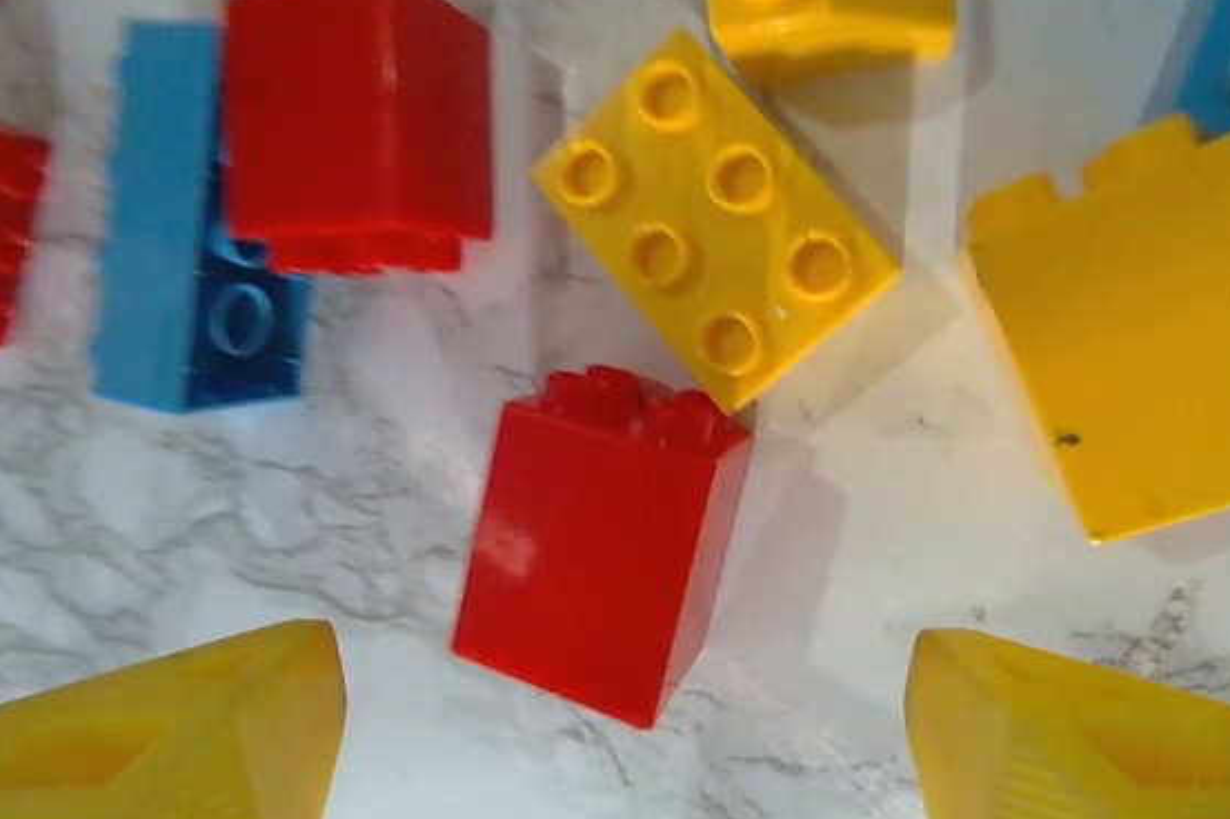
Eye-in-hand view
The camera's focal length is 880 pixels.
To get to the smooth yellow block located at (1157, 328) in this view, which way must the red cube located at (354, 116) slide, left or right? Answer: right
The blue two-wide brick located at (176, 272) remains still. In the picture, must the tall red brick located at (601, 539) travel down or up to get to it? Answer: up
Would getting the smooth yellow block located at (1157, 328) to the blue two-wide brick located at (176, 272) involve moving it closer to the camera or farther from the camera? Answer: farther
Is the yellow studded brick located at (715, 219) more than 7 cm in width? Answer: no
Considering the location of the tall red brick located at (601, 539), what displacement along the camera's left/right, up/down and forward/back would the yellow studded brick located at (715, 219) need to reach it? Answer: left 1.6 cm; down 4.4 cm; back 0.5 cm
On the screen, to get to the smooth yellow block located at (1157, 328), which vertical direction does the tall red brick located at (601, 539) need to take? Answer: up
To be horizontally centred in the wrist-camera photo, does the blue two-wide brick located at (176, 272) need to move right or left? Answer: right
